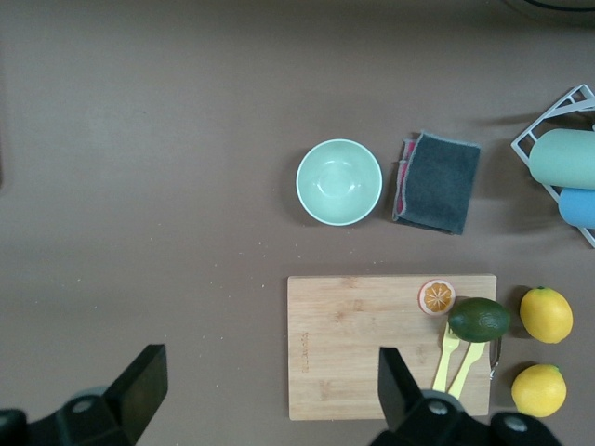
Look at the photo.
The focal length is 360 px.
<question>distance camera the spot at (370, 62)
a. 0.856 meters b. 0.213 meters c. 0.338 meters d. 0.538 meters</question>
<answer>d</answer>
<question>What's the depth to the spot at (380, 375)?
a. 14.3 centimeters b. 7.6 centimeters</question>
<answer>a</answer>
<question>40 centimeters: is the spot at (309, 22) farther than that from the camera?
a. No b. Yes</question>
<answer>b</answer>
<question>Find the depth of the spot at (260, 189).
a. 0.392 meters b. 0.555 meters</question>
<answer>b</answer>
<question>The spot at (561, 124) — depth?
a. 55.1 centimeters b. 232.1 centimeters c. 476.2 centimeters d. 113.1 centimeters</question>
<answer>a</answer>
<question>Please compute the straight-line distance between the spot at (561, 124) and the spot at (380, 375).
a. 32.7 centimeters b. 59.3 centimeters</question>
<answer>b</answer>
